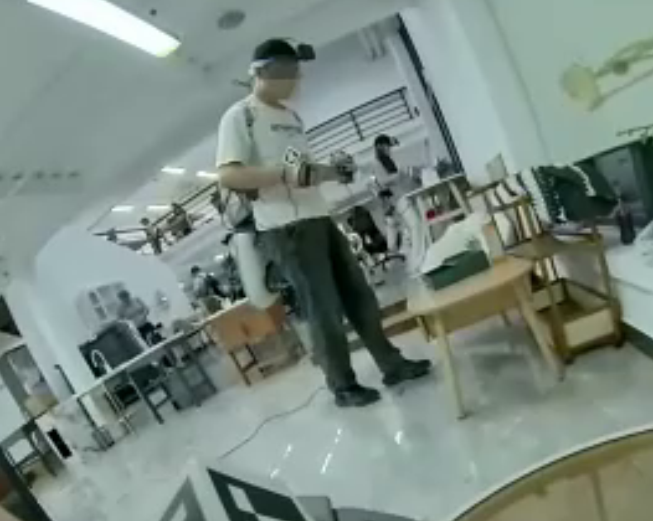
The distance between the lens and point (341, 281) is 1.987 m.
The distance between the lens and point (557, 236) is 1.370 m.
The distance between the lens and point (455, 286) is 1.443 m.
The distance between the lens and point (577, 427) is 0.894 m.
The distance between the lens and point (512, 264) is 1.379 m.
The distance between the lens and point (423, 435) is 1.316 m.
